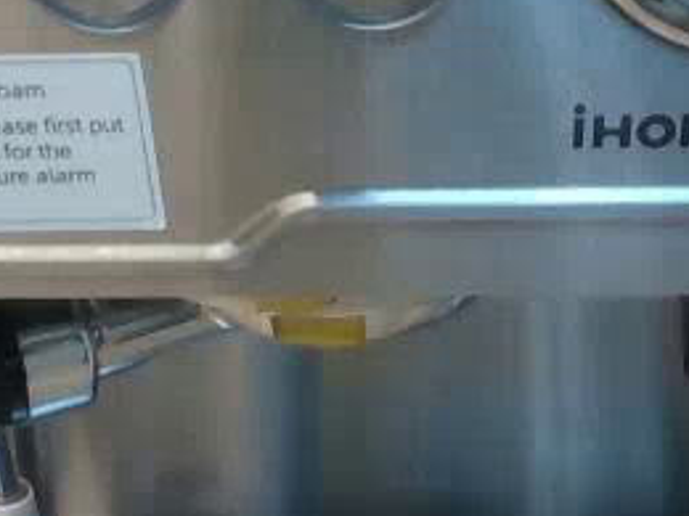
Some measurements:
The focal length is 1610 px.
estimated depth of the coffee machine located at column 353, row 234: 8.1 inches
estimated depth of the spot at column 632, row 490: 14.7 inches
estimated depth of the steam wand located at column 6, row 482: 14.7 inches
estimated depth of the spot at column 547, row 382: 14.1 inches
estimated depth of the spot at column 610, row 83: 7.5 inches
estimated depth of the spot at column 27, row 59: 7.6 inches
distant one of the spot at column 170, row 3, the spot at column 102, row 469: The spot at column 102, row 469
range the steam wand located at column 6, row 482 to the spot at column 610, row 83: 8.9 inches
